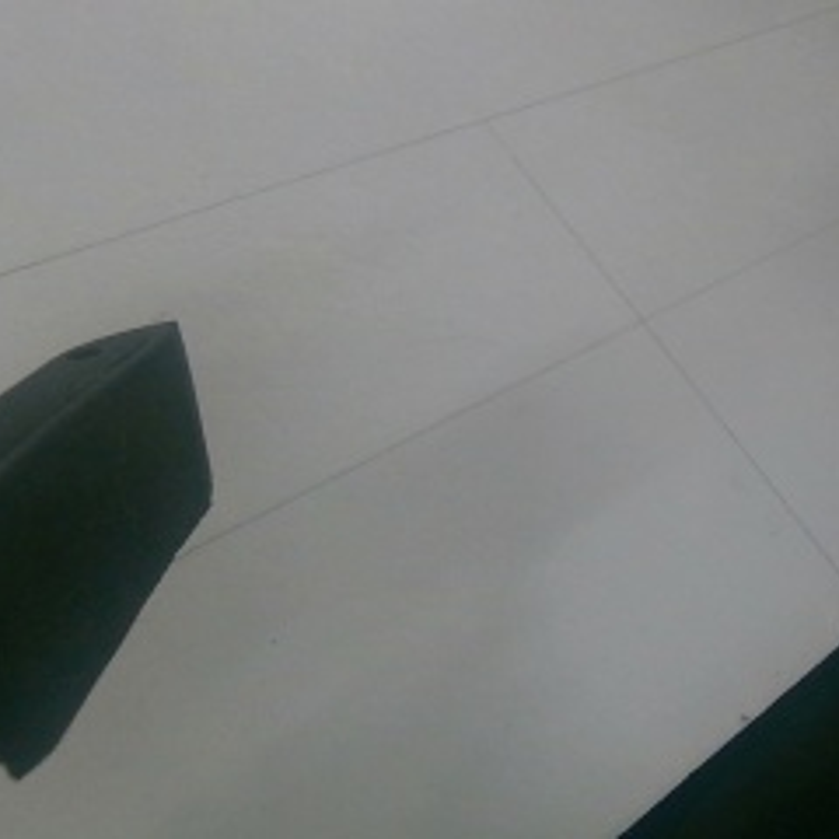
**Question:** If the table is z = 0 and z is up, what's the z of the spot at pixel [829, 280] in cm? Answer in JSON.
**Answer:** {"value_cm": 0.0}

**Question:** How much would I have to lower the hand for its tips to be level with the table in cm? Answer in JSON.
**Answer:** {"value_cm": 9.7}

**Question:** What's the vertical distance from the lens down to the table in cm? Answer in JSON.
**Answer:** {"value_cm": 18.9}

